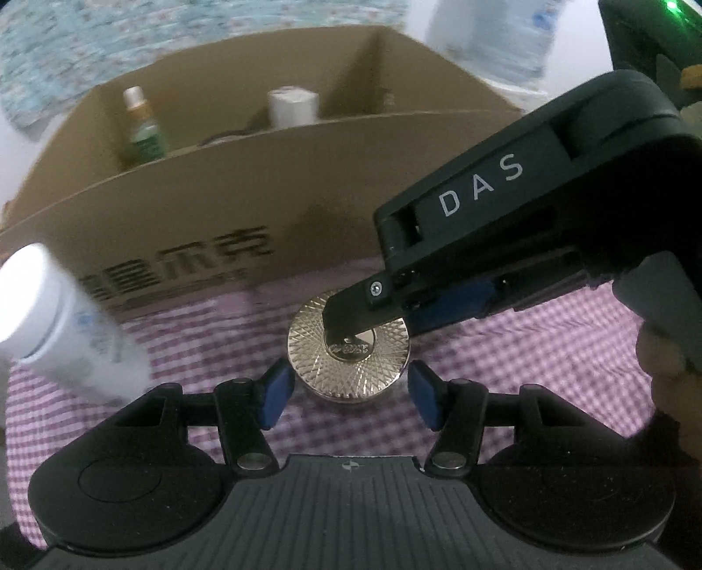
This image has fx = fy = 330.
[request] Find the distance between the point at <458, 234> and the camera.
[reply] Its depth is about 7.6 centimeters.
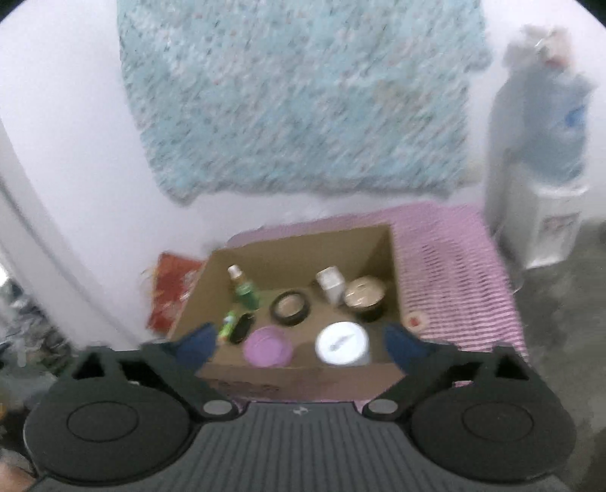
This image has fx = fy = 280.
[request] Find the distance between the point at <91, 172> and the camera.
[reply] Its depth is about 69.4 centimeters.
